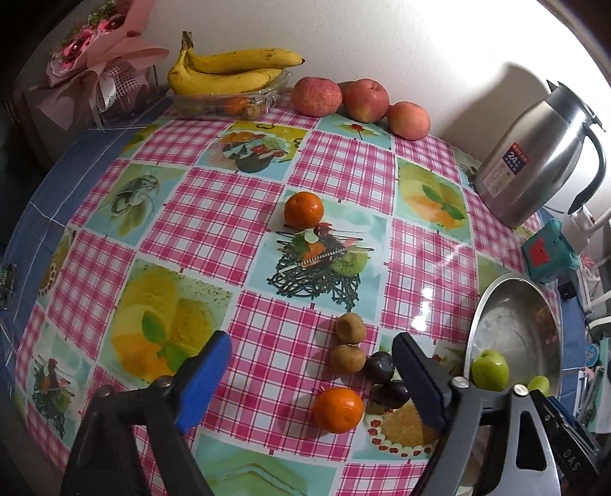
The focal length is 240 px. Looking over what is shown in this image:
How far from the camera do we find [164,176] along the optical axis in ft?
0.780

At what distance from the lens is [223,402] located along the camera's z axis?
0.155 metres

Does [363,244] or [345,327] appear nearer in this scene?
[345,327]

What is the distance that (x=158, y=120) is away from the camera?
0.962 feet

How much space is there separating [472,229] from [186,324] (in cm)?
35.2

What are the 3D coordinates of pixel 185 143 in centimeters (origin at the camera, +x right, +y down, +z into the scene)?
(-17.5, -17.7, 26.2)

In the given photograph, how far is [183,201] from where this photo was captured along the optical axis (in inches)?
8.91

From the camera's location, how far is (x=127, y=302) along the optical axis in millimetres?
174

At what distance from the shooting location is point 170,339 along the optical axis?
0.169 meters

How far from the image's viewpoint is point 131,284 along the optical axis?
0.596 feet

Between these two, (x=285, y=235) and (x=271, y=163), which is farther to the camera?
(x=271, y=163)

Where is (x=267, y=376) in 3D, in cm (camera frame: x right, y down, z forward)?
(-3.3, 8.5, 17.0)

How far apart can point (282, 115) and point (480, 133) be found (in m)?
0.376

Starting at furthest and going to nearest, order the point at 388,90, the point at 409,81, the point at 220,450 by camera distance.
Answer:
the point at 388,90
the point at 409,81
the point at 220,450

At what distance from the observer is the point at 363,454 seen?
14.8cm

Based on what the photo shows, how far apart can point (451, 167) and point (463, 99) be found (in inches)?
5.74

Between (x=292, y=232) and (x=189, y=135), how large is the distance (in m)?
0.231

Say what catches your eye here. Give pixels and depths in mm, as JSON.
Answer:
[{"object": "counter", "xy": [214, 214], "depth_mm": 224}]
